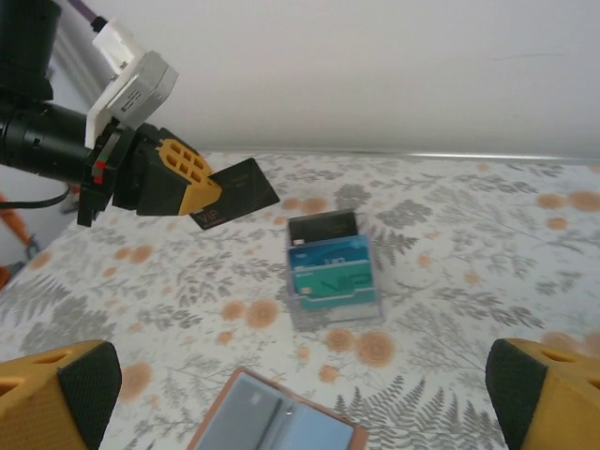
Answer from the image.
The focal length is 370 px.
Q: Say the depth of the dark credit card @ (235, 192).
A: 331 mm
Q: Say the depth of the point at (2, 118).
A: 252 mm
Q: Say the depth of the point at (578, 114).
A: 523 mm
Q: Say the depth of the point at (412, 234).
A: 493 mm
Q: Say the depth of the point at (375, 367).
A: 384 mm
Q: Say the depth of the point at (505, 112).
A: 557 mm
